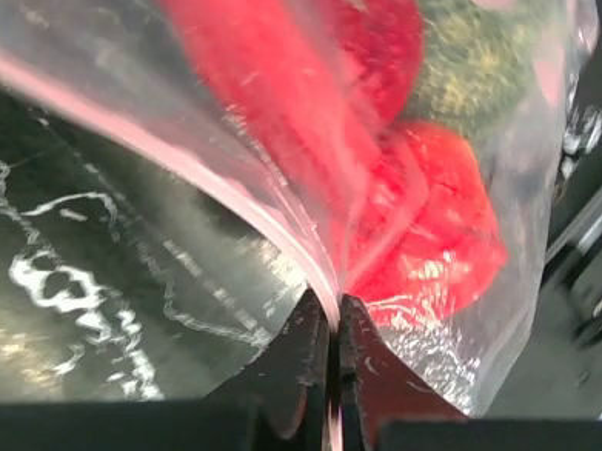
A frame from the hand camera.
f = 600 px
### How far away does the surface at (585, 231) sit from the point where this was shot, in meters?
I'd estimate 0.413 meters.

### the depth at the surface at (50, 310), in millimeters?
307 millimeters or so.

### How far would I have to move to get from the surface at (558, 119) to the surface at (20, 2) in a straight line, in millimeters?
My estimate is 319 millimeters.

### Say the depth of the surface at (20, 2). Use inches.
The depth is 10.7 inches.

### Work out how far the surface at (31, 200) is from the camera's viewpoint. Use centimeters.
That's 29.9 centimeters.

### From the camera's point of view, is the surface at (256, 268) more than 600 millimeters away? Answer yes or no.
No

